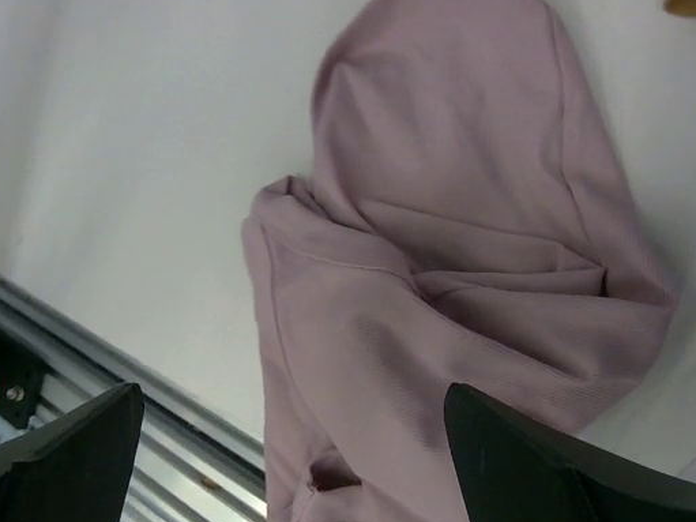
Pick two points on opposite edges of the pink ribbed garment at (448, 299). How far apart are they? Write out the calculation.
Real size: about 21.4 cm
Opposite edges: (255, 205), (631, 388)
Size in the image = sqrt((631 - 255)^2 + (388 - 205)^2) = 418 px
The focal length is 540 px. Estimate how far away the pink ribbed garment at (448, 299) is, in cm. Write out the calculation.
Depth = focal length * real size / size in the image = 540 * 21.4 / 418 = 27.6 cm
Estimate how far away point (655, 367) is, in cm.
25.2
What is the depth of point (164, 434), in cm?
40.8
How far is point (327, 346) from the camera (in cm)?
26.6
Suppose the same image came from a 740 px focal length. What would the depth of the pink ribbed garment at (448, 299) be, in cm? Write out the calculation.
Depth = focal length * real size / size in the image = 740 * 21.4 / 418 = 37.9 cm
